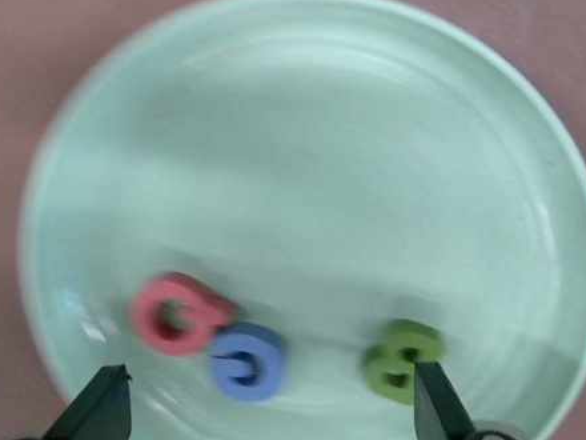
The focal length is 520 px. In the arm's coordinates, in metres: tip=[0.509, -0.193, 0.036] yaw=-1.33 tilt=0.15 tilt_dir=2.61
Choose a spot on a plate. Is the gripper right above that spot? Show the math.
Plate: at (316, 132)
Going straight down, the gripper lands at: (286, 319)
Error right in the picture ≈ 0.012 m
Error up in the picture ≈ 0.072 m
Picture right, in the arm's axes = (cos(yaw), sin(yaw)) = (cos(-1.33), sin(-1.33)) = (0.238, -0.971)
Picture up, in the arm's axes = (-sin(yaw), cos(yaw)) = (0.971, 0.238)
Move = error right × picture right + error up × picture up = 0.012 × (0.238, -0.971) + 0.072 × (0.971, 0.238) = (0.073, 0.005) m
New position = tip + move = (0.509, -0.193) + (0.073, 0.005) = (0.582, -0.188) m
Length of the move = √(0.073² + 0.005²) = 0.073 m
Lined up (within 0.02 m)? 0.073 ≥ 0.02, so no
